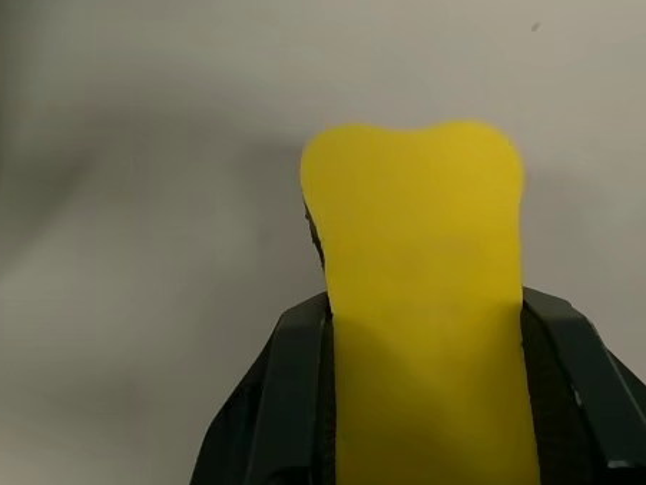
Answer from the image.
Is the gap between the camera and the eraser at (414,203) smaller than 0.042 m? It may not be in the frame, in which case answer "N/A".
no
